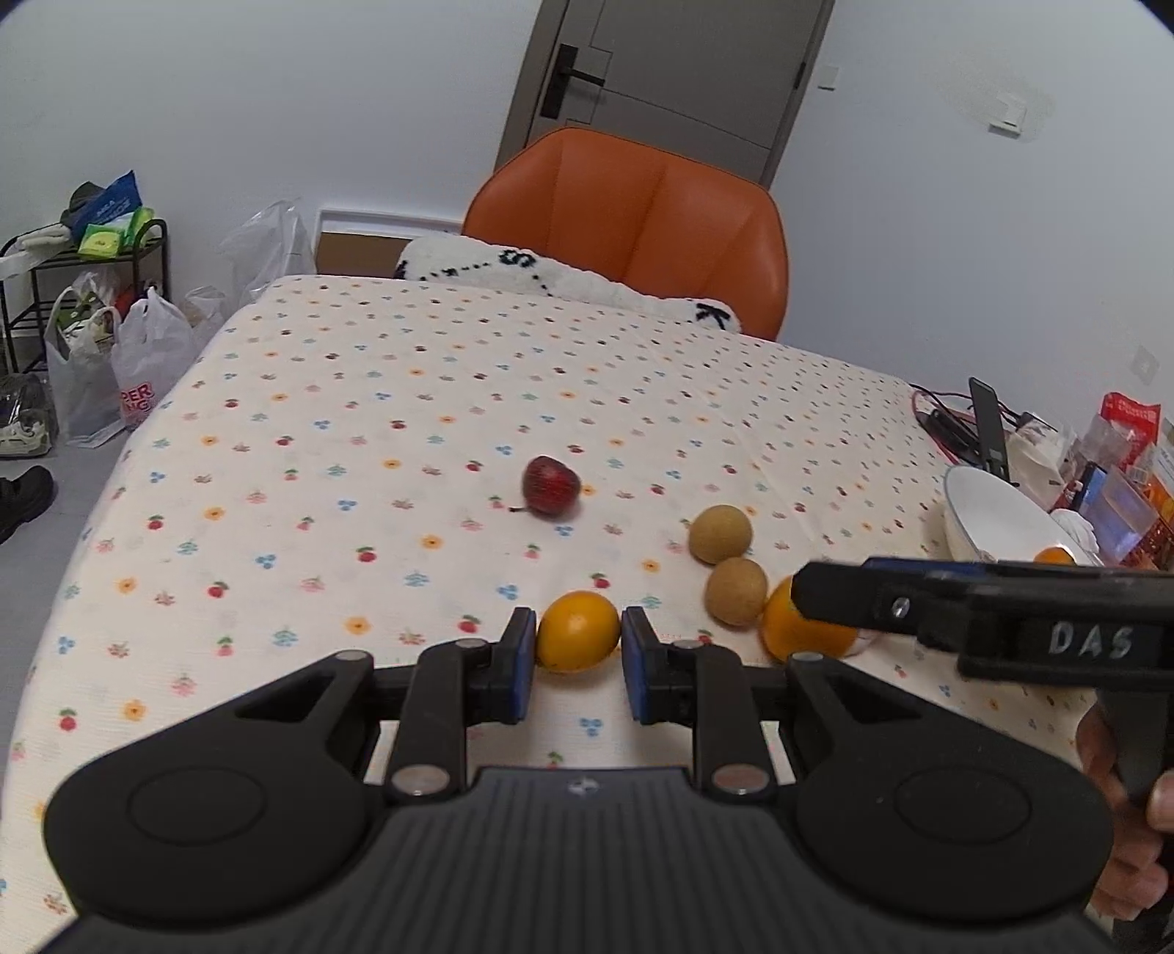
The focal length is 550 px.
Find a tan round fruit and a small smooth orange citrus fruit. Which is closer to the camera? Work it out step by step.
Tan round fruit: at (719, 534), depth ≈ 22.4 cm
Small smooth orange citrus fruit: at (580, 624), depth ≈ 15.2 cm
Depths: 15.2 < 22.4
Closer to the camera: small smooth orange citrus fruit
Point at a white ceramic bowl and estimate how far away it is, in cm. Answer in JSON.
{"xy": [992, 521], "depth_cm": 32.7}
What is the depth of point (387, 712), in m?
0.09
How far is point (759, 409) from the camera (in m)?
0.38
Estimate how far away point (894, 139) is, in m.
1.04
